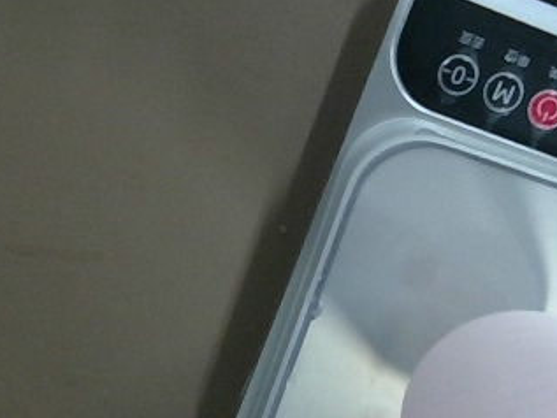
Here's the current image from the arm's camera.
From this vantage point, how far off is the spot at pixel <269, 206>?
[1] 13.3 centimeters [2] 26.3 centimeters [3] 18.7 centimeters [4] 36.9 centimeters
2
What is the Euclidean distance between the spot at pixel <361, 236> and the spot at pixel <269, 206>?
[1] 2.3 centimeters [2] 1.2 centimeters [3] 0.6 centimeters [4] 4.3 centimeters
4
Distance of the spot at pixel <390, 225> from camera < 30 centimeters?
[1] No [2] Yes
2
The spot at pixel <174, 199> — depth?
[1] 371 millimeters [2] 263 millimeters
2
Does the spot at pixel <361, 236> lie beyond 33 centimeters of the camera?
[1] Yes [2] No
2
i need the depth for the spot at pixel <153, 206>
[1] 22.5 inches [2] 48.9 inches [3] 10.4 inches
3
